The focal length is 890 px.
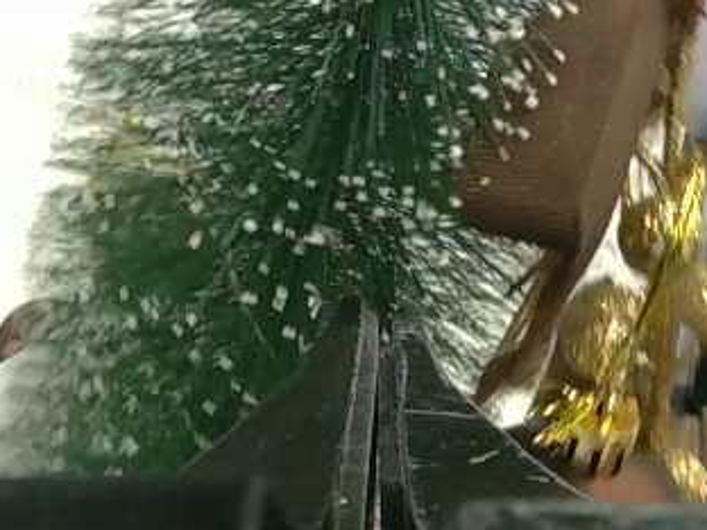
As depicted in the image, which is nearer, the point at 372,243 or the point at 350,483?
the point at 350,483

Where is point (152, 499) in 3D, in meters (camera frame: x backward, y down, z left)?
(-0.034, 0.009, 0.008)

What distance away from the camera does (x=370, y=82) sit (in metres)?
0.141

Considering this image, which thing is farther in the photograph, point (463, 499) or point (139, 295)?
point (139, 295)

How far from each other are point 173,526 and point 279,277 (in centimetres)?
12.1

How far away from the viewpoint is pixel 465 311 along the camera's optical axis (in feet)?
0.517

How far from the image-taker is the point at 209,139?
0.494ft

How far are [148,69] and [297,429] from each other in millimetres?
83

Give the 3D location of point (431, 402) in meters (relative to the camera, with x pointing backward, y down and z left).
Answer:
(-0.101, 0.015, -0.009)

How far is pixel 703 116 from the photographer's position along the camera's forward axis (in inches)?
32.79

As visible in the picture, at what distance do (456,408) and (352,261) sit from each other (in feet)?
0.182

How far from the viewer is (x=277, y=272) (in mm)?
153

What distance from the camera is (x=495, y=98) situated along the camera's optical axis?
0.470 ft

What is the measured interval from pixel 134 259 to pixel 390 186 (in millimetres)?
50

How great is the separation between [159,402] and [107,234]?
0.106 feet

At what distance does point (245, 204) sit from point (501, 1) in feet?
0.177

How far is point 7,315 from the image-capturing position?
0.423 metres

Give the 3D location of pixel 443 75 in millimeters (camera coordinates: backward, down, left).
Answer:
(-141, -30, -14)

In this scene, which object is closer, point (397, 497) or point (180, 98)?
point (397, 497)

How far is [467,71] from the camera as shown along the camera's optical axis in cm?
14.1

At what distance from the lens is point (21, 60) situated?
2.113ft
